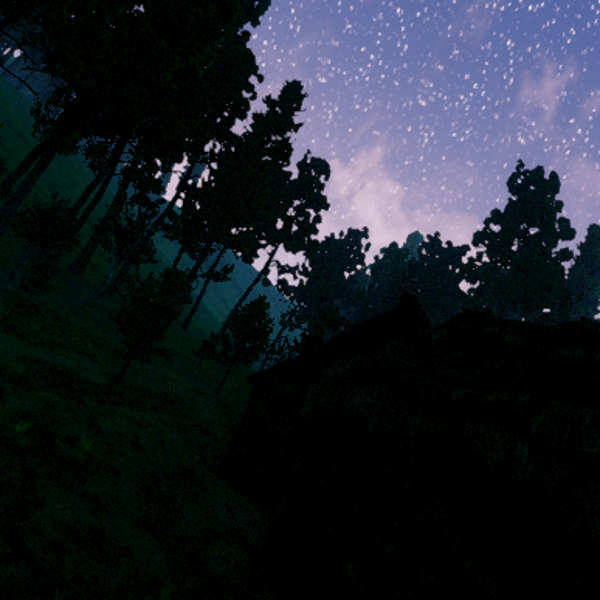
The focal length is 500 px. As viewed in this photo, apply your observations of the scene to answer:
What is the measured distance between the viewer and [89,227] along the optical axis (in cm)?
7538

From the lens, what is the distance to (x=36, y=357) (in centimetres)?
1731

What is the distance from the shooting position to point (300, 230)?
223ft

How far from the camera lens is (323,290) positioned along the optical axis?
77143 millimetres

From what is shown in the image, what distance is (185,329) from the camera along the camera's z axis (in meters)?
60.7

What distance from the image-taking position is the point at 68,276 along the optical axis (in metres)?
50.2

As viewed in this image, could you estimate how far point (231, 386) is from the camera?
164ft

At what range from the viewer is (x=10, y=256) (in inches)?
1818

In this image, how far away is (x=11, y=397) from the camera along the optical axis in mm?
11597

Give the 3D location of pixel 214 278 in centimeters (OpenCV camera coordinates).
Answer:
(-919, -276, 5504)

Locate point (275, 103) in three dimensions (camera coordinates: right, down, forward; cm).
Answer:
(-306, -2454, 5909)

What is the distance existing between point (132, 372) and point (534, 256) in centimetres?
6291

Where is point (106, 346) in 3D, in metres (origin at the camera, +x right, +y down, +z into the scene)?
(-13.08, 2.85, 35.50)

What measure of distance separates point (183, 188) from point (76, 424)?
4312cm
